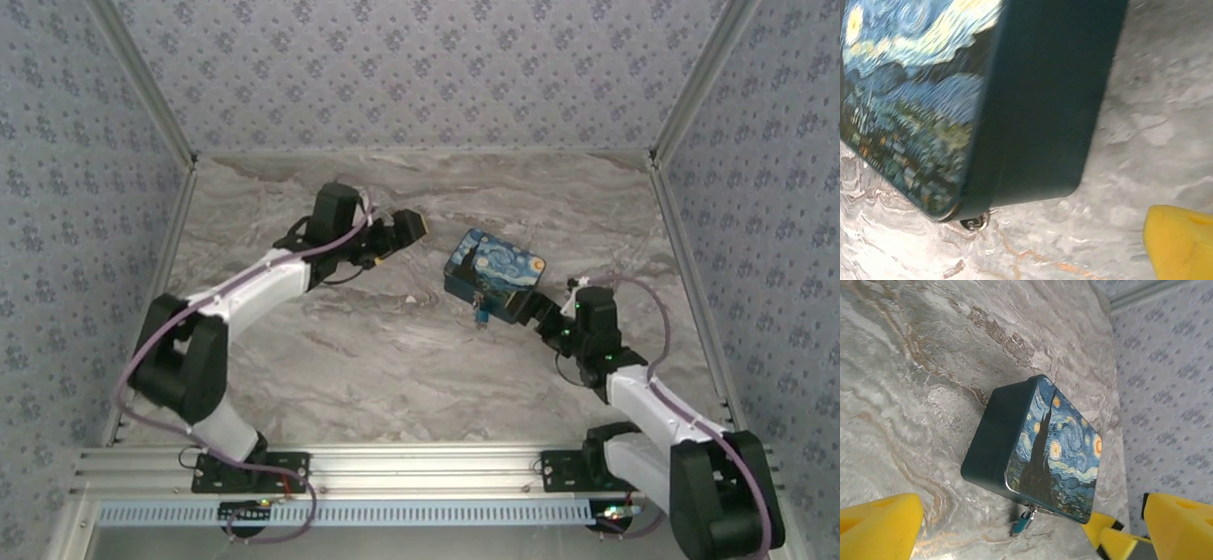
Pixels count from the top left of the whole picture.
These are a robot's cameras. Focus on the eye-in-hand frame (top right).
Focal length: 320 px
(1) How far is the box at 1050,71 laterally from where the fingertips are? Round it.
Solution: 2 centimetres to the right
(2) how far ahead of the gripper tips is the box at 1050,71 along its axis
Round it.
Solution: 4 centimetres
